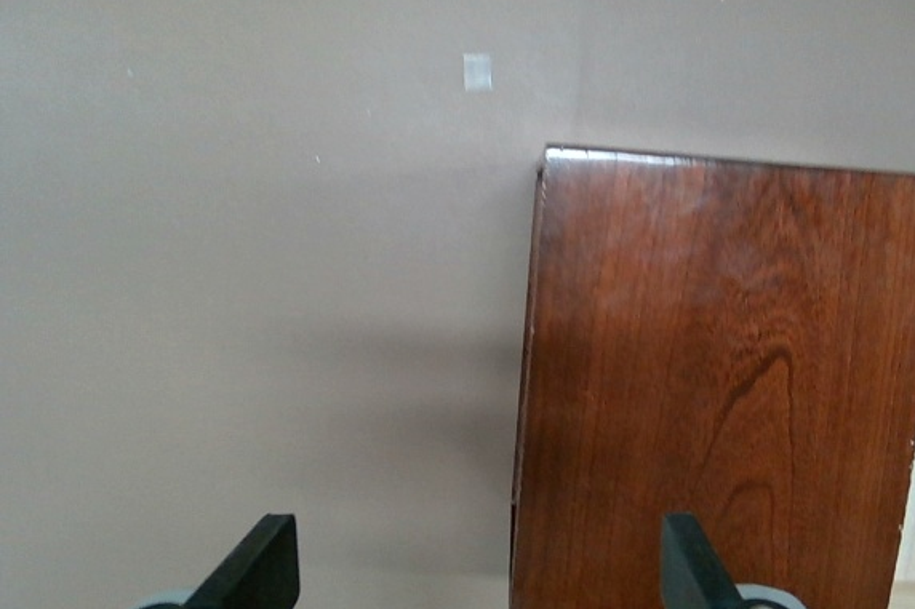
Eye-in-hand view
Measured along the approach axis, the fingertips are short of the box at (736, 403) by 22.7 centimeters.
I need to move sideways to line up with the box at (736, 403), and the move is 14.9 centimeters to the right.
